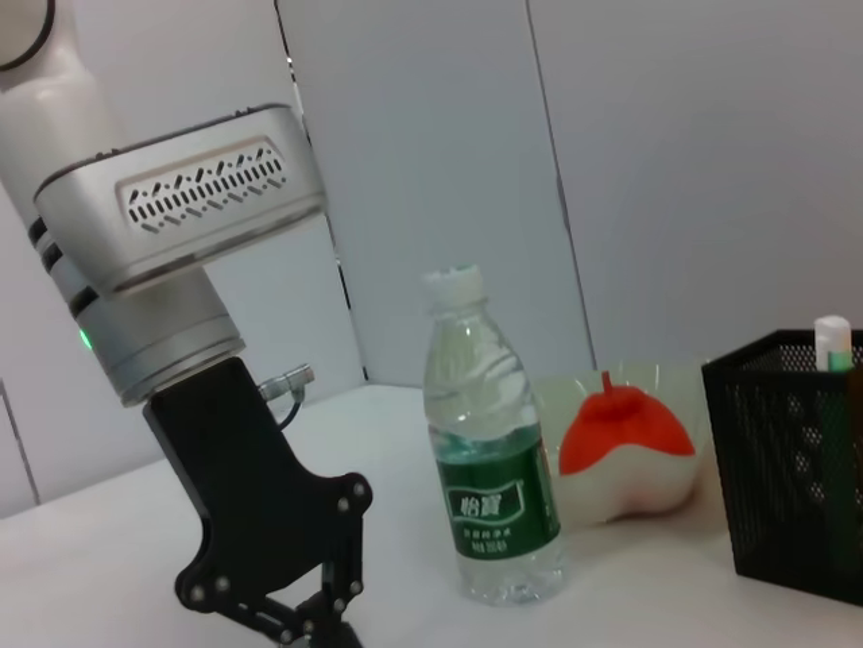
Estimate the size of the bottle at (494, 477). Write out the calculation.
Actual span: about 17.7 cm
Opposite edges: (450, 270), (522, 603)
Apparent span = sqrt((522 - 450)^2 + (603 - 270)^2) = 341 px
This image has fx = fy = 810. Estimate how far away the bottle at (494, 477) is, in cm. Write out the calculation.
Distance from the camera = focal length * actual span / apparent span = 810 * 17.7 / 341 = 42.0 cm
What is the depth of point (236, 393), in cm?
33.2
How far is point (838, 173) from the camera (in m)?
0.533
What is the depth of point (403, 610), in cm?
45.3
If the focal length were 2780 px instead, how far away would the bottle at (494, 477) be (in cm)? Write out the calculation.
Distance from the camera = focal length * actual span / apparent span = 2780 * 17.7 / 341 = 144.3 cm
